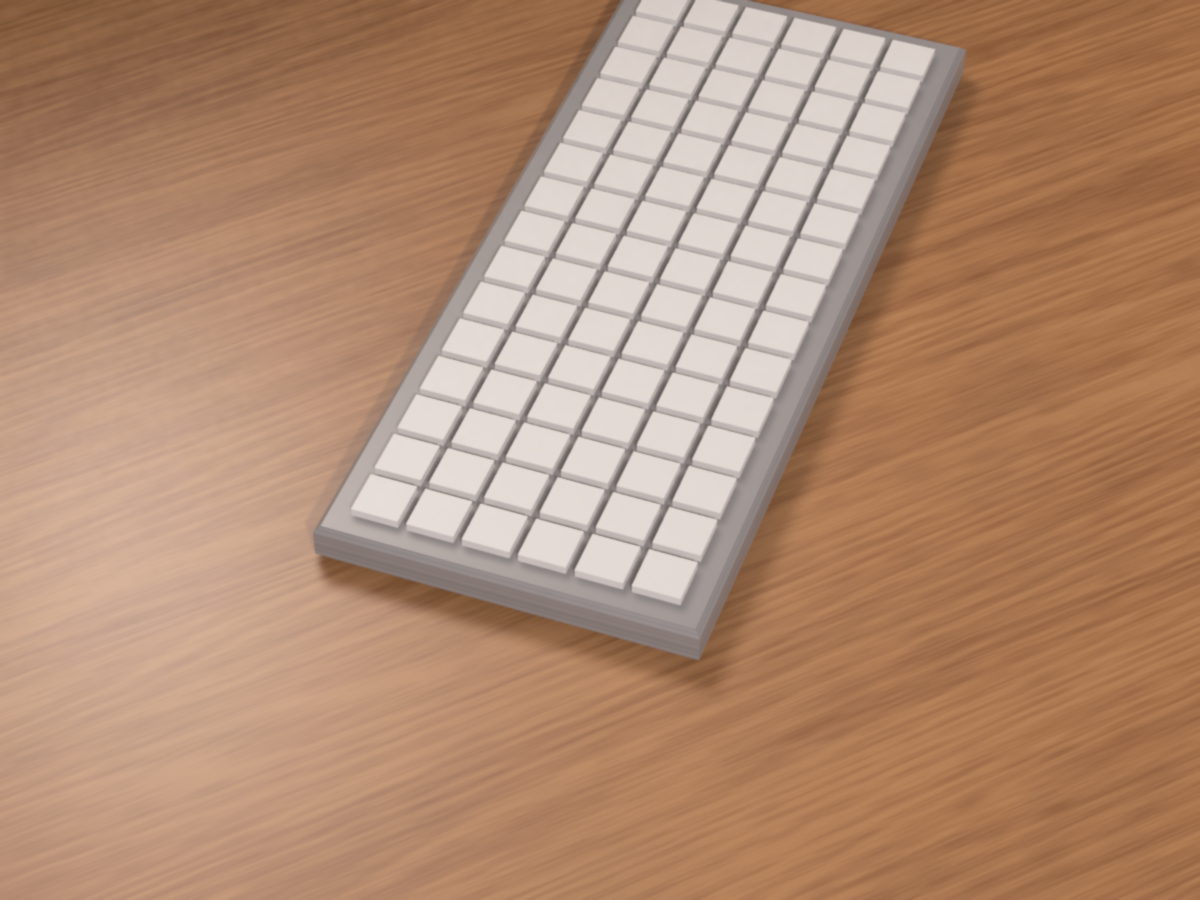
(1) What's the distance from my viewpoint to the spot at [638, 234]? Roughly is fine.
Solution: 42in.
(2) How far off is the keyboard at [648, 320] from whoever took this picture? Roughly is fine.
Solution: 41in.
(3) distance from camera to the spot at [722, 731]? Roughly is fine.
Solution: 37in.
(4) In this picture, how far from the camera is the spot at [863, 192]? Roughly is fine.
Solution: 43in.
